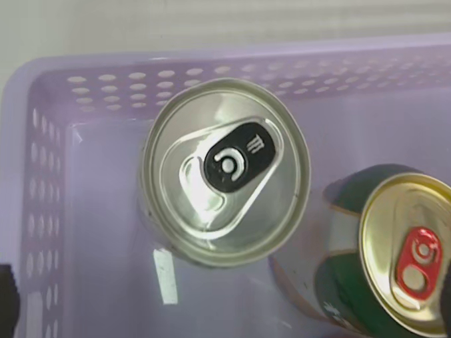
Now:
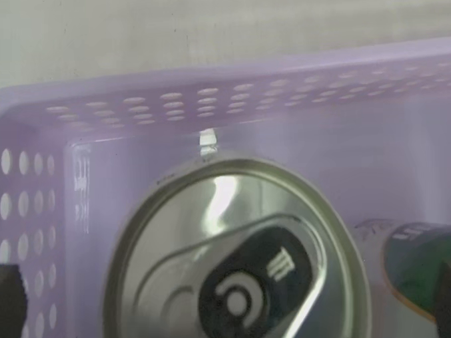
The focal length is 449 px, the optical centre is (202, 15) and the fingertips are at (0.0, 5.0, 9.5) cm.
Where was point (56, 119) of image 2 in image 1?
[71, 92]
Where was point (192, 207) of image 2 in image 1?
[198, 110]
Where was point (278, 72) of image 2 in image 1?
[249, 57]
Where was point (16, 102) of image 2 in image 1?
[49, 68]
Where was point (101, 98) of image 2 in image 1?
[113, 71]
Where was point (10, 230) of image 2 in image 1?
[36, 172]
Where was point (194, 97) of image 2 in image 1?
[183, 78]
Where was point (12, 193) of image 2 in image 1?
[38, 144]
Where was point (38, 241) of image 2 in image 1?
[50, 192]
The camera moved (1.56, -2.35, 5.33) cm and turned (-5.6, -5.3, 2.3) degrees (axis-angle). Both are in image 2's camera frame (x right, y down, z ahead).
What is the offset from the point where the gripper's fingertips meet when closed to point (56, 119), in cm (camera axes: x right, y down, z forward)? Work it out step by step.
Match in image 1: (71, 92)
Lens distortion: small
With the camera's turn undone = (71, 92) rotated by (5.6, 5.3, -2.3) degrees = (119, 50)
Disparity in y = 50 - 119 = -69 px
Pixels from centre = 50 - 15 = 35 px
Depth = (focal length * move down - pixels from centre * move ahead) / disparity = (449 * (-2.35) - 35 * 5.33) / (-69) = (-1055.15 - 186.55) / (-69) = -1241.7 / (-69) = 18.0 cm
Right of the camera: about -5.9 cm
Down from the camera: about 3.9 cm
Offset = (right, down, depth) - fingertips = (-5.9, 3.9, 18.0) - (0.0, 5.0, 9.5) = (-5.9, -1.1, 8.5) cm
Would closing now pinch that exact spot? no
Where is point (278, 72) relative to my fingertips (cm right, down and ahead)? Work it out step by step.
Match in image 1: (249, 57)
Lens distortion: small
With the camera's turn undone = (249, 57) rotated by (5.6, 5.3, -2.3) degrees = (292, 10)
Disparity in y = 10 - 72 = -62 px
Pixels from centre = 10 - 15 = -5 px
Depth = (focal length * move down - pixels from centre * move ahead) / disparity = (449 * (-2.35) - (-5) * 5.33) / (-62) = (-1055.15 - (-26.65)) / (-62) = -1028.5 / (-62) = 16.6 cm
Right of the camera = (x - centre x) * depth / focal length = (278 - 202) * 16.6 / 449 = 2.8 cm
Down from the camera = (y - centre y) * depth / focal length = (72 - 15) * 16.6 / 449 = 2.1 cm
Offset = (right, down, depth) - fingertips = (2.8, 2.1, 16.6) - (0.0, 5.0, 9.5) = (2.8, -2.9, 7.1) cm
Would closing now pinch that exact spot? no
